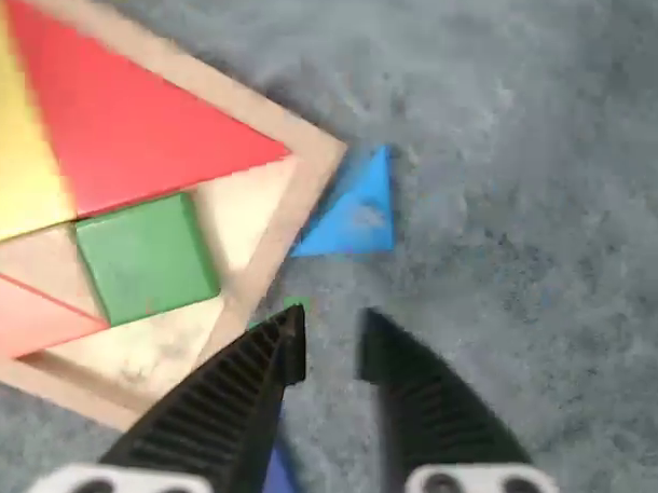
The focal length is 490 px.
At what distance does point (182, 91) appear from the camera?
5.76 inches

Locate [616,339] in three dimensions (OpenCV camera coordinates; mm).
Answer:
(106, 34, 183)

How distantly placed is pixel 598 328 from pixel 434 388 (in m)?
0.114

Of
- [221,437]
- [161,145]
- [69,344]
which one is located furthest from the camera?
[69,344]

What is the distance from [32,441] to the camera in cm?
17.7

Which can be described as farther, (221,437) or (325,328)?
(325,328)

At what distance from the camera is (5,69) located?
5.56 inches

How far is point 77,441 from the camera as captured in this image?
178mm

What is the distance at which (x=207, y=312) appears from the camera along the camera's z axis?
6.65 inches

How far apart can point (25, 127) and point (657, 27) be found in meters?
0.203

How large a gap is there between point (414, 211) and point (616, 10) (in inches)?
3.63

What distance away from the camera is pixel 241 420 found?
0.292ft

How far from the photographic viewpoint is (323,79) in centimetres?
15.8

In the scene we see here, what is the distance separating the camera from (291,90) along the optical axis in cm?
15.8

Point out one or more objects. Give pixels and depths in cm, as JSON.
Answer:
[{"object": "red triangle", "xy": [120, 125], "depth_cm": 14.6}, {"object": "green square", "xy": [151, 257], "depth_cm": 15.5}, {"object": "light blue triangle", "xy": [352, 216], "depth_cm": 16.1}]

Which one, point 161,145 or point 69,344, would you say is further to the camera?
point 69,344

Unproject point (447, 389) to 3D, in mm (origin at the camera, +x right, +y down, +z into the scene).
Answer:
(23, 28, 98)

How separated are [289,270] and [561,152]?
0.101m
